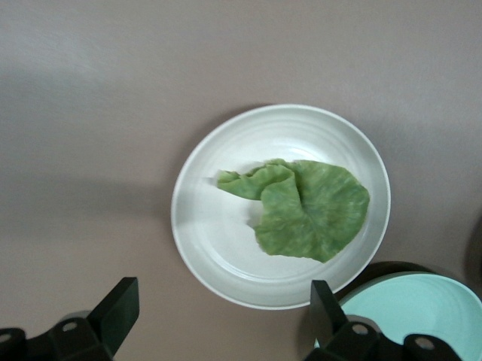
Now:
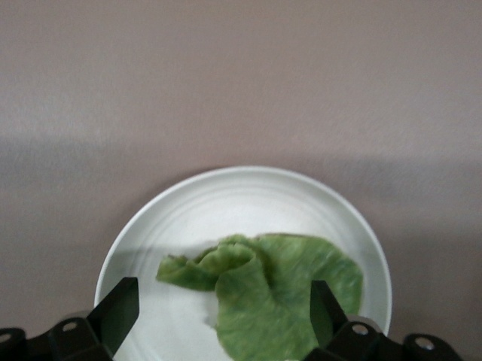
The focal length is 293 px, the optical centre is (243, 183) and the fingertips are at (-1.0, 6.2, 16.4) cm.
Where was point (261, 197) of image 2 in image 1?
[301, 131]
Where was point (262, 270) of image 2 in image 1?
[296, 186]
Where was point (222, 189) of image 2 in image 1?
[272, 122]
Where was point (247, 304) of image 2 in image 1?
[283, 210]
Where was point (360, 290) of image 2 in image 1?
[366, 209]
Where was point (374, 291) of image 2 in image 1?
[377, 210]
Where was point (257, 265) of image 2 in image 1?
[294, 182]
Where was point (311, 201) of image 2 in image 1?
[339, 138]
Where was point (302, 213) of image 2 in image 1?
[330, 146]
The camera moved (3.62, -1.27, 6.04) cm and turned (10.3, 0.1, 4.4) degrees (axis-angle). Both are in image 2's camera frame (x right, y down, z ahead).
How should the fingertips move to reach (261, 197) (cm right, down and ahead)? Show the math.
In image 1: (301, 131)
Lens distortion: small
Without the rotation = (301, 131) rotated by (-10.3, -0.1, -4.4) degrees = (297, 180)
Parallax in x = 297 - 261 = 36 px
Pixels from centre = 297 - 243 = 54 px
Depth = (focal length * move right - pixels from centre * move ahead) / parallax = (293 * 3.62 - 54 * 6.04) / 36 = (1060.66 - 326.16) / 36 = 734.5 / 36 = 20.4 cm
Right of the camera = (x - centre x) * depth / focal length = (261 - 243) * 20.4 / 293 = 1.3 cm
Down from the camera = (y - centre y) * depth / focal length = (197 - 183) * 20.4 / 293 = 1.0 cm
Offset = (right, down, depth) - fingertips = (1.3, 1.0, 20.4) - (-1.0, 6.2, 16.4) = (2.3, -5.2, 4.0) cm
Between the fingers? no
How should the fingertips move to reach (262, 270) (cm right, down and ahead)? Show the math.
In image 1: (296, 186)
Lens distortion: small
Without the rotation = (296, 186) rotated by (-10.3, -0.1, -4.4) degrees = (298, 235)
Parallax in x = 298 - 262 = 36 px
Pixels from centre = 298 - 243 = 55 px
Depth = (focal length * move right - pixels from centre * move ahead) / parallax = (293 * 3.62 - 55 * 6.04) / 36 = (1060.66 - 332.2) / 36 = 728.46 / 36 = 20.2 cm
Right of the camera = (x - centre x) * depth / focal length = (262 - 243) * 20.2 / 293 = 1.3 cm
Down from the camera = (y - centre y) * depth / focal length = (270 - 183) * 20.2 / 293 = 6.0 cm
Offset = (right, down, depth) - fingertips = (1.3, 6.0, 20.2) - (-1.0, 6.2, 16.4) = (2.3, -0.2, 3.8) cm
Between the fingers? no
